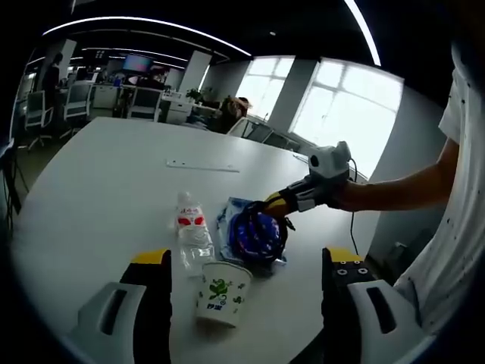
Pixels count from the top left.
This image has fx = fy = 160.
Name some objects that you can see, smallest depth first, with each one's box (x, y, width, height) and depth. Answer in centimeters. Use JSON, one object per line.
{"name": "white paper cup", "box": [196, 262, 56, 65], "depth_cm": 16.2}
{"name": "clear plastic bottle", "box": [176, 192, 38, 84], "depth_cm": 22.0}
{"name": "white ruler", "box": [166, 158, 74, 15], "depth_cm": 52.0}
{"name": "office chair", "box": [245, 124, 28, 19], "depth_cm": 166.7}
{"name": "office chair", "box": [127, 87, 35, 35], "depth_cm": 180.0}
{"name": "office chair", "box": [285, 140, 16, 12], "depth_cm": 261.7}
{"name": "office chair", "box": [264, 133, 25, 16], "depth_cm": 281.1}
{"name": "green potted plant", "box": [186, 89, 16, 14], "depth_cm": 324.3}

